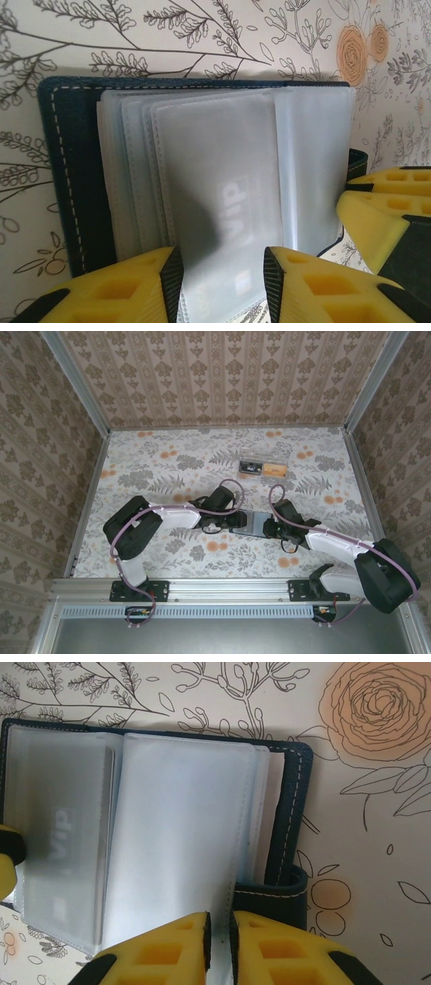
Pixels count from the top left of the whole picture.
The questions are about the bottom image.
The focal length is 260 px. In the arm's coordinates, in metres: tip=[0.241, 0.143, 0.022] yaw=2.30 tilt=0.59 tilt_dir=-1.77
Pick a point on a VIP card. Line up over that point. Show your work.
VIP card: at (64, 830)
Where the gripper would land: (221, 923)
Error right in the image ≈ -0.073 m
Error up in the image ≈ 0.035 m
Image right, in the arm's axes = (cos(yaw), sin(yaw)) = (cos(2.30), sin(2.30)) = (-0.666, 0.746)
Image up, in the arm's axes = (-sin(yaw), cos(yaw)) = (-0.746, -0.666)
Move = error right * image right + error up * image up = -0.073 * (-0.666, 0.746) + 0.035 * (-0.746, -0.666) = (0.023, -0.078) m
Goal = tip + move = (0.241, 0.143) + (0.023, -0.078) = (0.264, 0.065) m
Distance to move = sqrt(0.023^2 + (-0.078)^2) = 0.081 m
Lined up before the move (within 0.02 m)? 0.081 >= 0.02, so no
